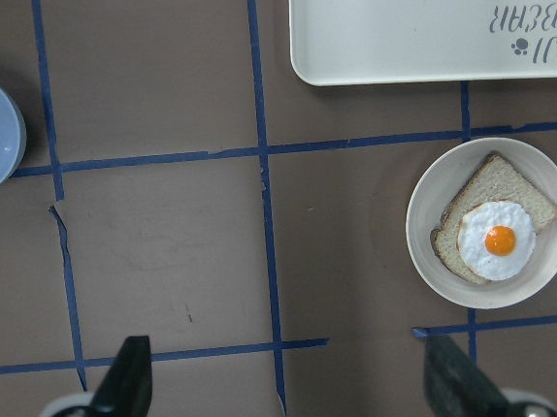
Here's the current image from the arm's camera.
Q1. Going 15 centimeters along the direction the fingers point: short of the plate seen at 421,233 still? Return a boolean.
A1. true

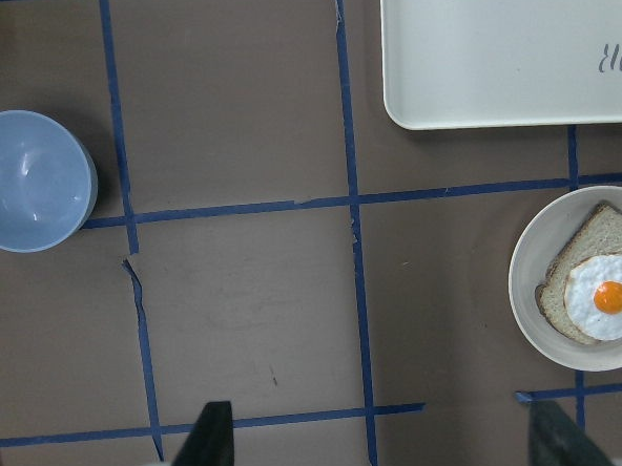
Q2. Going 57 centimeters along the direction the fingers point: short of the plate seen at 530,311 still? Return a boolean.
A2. false

